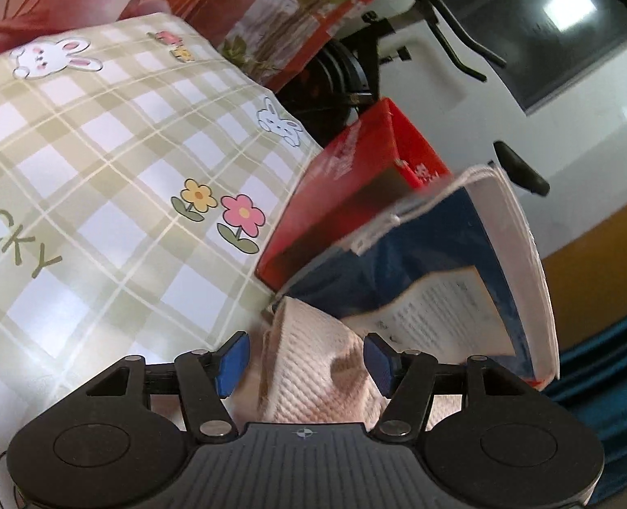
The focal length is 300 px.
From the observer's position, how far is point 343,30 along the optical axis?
793mm

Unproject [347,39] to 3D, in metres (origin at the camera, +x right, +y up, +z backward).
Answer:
(0.112, 0.695, -0.788)

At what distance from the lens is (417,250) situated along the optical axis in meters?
0.129

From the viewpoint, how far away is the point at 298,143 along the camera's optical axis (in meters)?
0.355

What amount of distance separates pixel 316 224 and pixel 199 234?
0.252 ft

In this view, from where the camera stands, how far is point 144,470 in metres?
0.040

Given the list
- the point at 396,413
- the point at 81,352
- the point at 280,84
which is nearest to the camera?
the point at 396,413

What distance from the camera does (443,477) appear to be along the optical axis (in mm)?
41

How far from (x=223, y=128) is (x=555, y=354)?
1.047ft

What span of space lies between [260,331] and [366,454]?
14.0 cm

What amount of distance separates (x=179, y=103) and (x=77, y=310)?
205mm

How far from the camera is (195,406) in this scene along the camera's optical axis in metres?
0.064

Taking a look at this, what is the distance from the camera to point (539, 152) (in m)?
0.888

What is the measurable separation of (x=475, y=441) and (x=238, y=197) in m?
0.220

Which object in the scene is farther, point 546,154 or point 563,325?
point 546,154

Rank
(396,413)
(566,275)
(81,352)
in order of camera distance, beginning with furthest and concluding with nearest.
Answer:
(566,275)
(81,352)
(396,413)

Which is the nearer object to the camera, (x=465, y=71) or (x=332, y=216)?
(x=332, y=216)

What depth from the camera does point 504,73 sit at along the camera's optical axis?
33.95 inches

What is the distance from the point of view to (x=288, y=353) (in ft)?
0.405

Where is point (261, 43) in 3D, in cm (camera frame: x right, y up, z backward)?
(-11.5, 48.0, -55.5)

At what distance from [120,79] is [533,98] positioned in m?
1.331

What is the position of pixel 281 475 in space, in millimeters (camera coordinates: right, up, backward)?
(-6, -40, -44)

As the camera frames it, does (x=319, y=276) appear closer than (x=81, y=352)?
No
